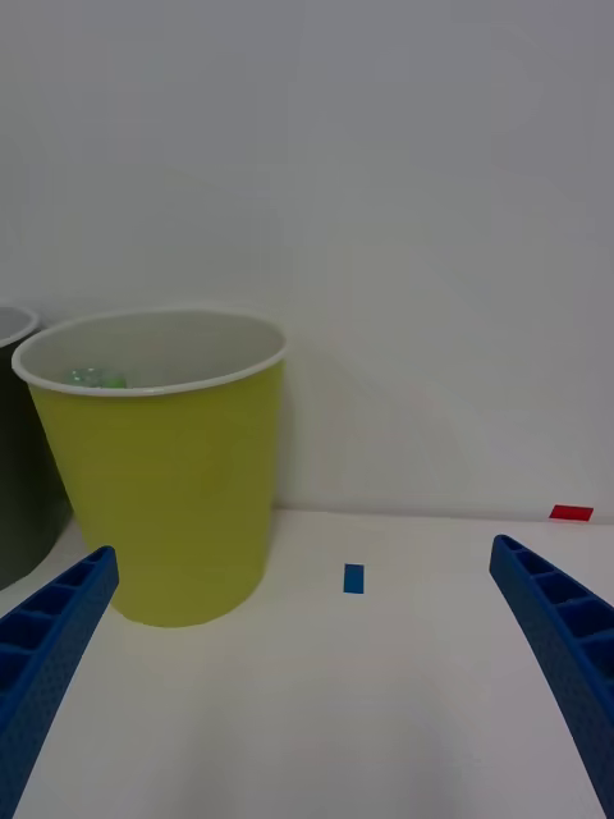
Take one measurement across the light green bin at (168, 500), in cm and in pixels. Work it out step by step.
True size: about 27.8 cm
Opposite edges: (148, 312), (148, 623)
Apparent size = 623 - 312 = 311 px
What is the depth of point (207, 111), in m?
0.409
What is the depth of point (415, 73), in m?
0.388
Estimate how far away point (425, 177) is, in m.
0.420
